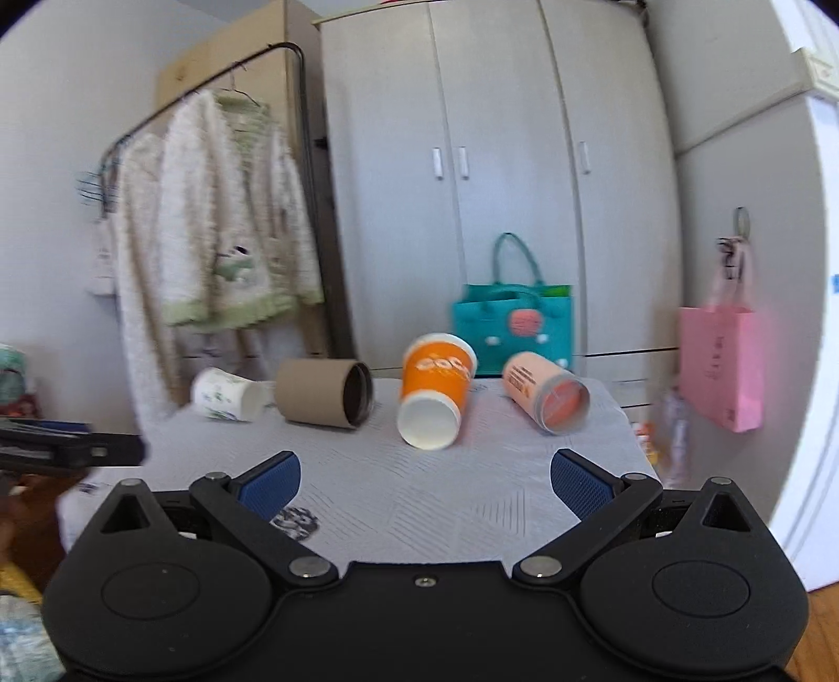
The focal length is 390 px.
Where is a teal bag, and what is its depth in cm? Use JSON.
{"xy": [502, 320], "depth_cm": 88.9}
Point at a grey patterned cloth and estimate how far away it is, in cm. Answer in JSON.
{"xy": [383, 500], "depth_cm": 29.2}
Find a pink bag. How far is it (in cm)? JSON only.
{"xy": [721, 380], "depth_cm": 68.8}
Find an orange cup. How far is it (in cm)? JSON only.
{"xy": [438, 368], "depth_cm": 38.8}
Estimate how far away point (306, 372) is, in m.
0.412
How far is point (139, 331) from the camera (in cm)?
82.3
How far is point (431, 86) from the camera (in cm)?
89.6
